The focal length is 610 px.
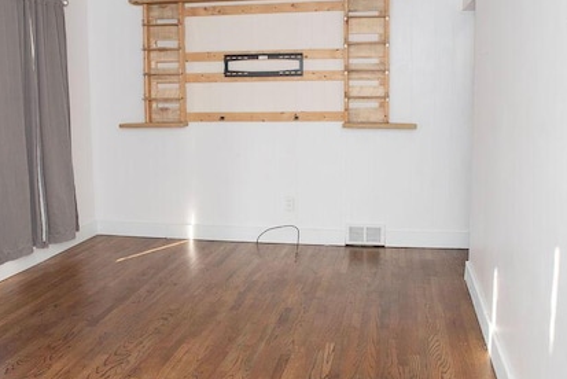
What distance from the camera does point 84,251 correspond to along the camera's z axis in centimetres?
538

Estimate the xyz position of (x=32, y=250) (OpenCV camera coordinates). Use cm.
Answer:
(-200, 48, 479)

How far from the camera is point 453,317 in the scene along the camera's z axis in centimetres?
386

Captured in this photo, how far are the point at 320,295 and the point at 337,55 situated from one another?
7.22ft

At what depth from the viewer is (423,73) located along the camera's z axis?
5247 mm

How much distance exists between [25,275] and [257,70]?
2603 millimetres

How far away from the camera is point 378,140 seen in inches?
212

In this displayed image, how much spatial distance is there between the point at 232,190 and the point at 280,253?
79 centimetres

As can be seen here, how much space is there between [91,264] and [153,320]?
1.44m

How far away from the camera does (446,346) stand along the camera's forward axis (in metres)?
3.43

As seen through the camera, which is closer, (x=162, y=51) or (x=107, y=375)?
(x=107, y=375)

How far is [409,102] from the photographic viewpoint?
5298 millimetres

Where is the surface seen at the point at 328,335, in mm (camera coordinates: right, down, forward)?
(259, 840, 3577)

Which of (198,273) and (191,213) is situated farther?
(191,213)

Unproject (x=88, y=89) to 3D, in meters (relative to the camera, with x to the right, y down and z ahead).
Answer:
(-1.89, -0.97, 5.79)

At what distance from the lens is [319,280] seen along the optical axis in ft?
15.0

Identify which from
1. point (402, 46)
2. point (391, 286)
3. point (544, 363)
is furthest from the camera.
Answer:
point (402, 46)

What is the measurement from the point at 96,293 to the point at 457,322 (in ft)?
7.99

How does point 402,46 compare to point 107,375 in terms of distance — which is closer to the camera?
point 107,375

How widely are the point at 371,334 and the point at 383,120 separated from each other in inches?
89.0

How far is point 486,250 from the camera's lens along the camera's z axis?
371 cm

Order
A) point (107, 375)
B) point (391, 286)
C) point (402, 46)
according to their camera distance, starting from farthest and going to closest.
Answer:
1. point (402, 46)
2. point (391, 286)
3. point (107, 375)

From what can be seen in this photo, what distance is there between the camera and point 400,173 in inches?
213
